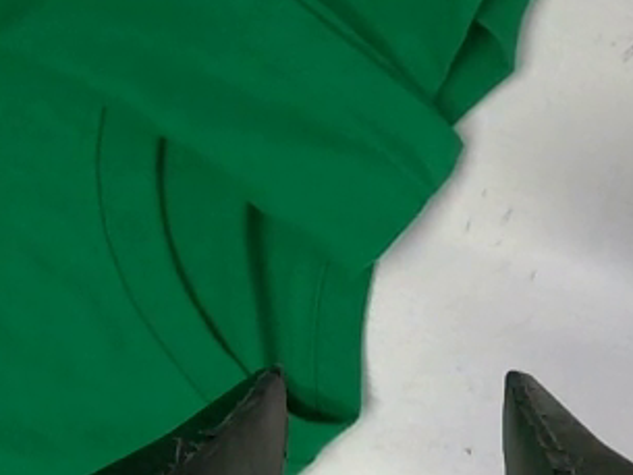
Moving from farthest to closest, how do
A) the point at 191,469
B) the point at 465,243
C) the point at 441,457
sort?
the point at 441,457
the point at 465,243
the point at 191,469

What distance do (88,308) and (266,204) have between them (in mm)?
74

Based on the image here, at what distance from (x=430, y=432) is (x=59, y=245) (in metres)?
0.143

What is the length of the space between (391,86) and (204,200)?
0.072 meters

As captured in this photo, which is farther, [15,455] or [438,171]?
[15,455]

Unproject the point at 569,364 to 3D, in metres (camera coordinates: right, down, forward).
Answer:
(0.091, 0.045, 0.282)

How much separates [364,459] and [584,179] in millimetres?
128

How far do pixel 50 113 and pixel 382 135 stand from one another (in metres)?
0.104

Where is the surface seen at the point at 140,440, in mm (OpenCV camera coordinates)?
(-63, 73, 299)

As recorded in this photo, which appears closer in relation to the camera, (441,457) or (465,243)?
(465,243)

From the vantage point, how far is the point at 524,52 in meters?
0.255

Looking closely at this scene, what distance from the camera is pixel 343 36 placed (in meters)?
0.251

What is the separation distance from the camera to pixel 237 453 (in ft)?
0.365

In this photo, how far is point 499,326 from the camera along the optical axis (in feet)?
0.918

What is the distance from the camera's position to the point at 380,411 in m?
0.292

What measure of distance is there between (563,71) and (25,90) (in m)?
0.168

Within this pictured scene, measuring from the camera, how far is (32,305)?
11.32 inches

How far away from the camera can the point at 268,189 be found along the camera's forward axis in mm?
263

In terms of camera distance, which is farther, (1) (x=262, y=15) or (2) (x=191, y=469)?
(1) (x=262, y=15)

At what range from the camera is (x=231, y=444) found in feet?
0.355

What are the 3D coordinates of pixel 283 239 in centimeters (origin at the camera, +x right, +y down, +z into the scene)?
(-1.0, 0.1, 27.5)

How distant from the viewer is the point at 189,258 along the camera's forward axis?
281 millimetres

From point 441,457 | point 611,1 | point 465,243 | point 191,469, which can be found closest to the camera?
point 191,469
